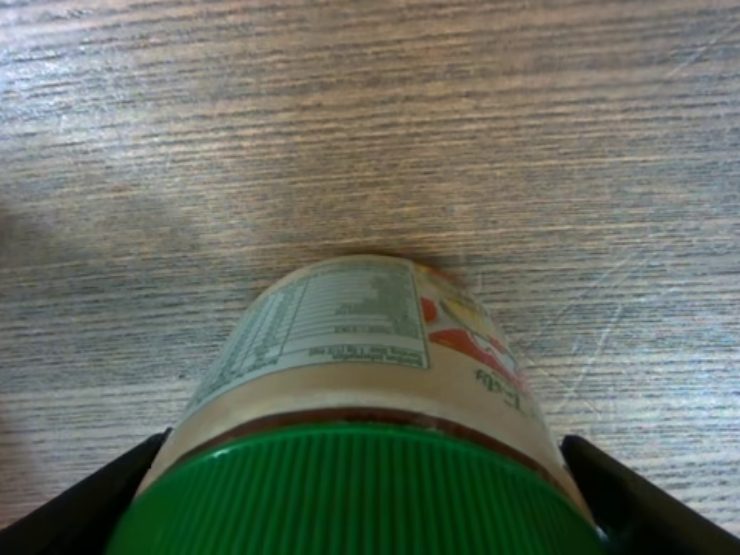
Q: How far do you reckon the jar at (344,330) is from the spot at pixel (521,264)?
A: About 50mm
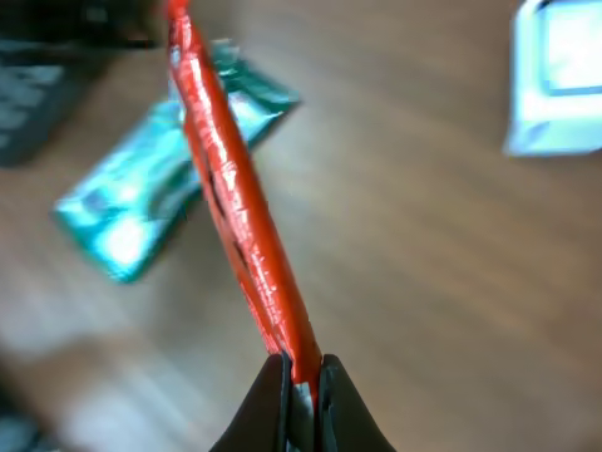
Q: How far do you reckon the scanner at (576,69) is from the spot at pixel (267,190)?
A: About 306mm
